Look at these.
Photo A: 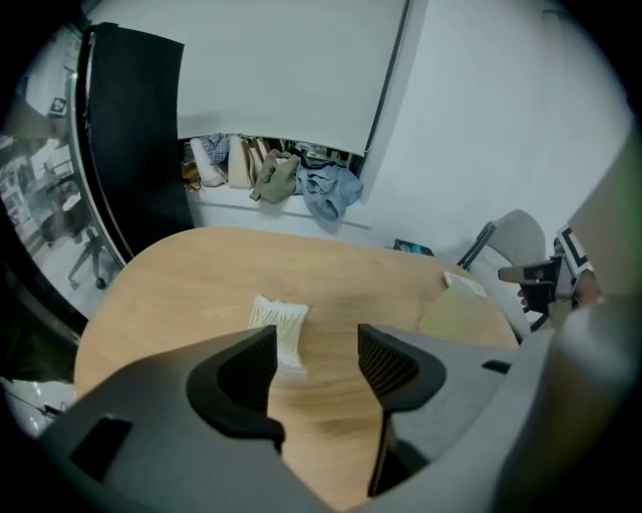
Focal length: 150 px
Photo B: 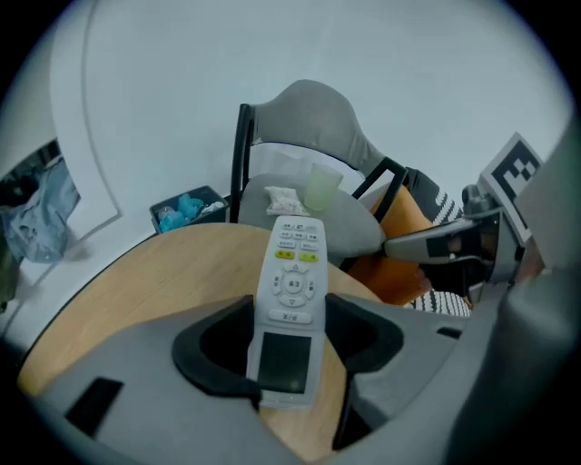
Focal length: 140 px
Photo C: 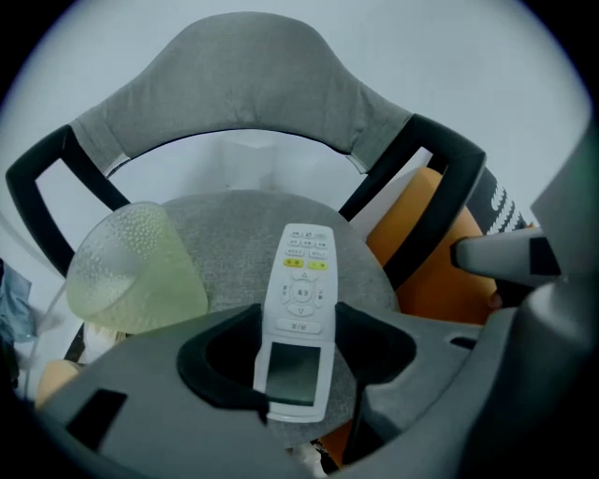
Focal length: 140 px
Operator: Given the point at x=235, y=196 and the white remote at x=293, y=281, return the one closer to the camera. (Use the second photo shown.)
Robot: The white remote at x=293, y=281.
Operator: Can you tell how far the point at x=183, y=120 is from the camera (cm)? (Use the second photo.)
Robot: 34.6 cm.
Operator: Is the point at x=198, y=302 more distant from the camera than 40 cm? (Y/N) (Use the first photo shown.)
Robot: N.
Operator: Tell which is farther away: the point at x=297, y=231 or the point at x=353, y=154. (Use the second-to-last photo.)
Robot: The point at x=353, y=154.
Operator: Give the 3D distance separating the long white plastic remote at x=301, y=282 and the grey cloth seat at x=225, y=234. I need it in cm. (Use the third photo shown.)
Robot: 13.5 cm.
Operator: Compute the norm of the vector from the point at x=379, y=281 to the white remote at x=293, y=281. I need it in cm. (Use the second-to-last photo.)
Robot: 32.8 cm.
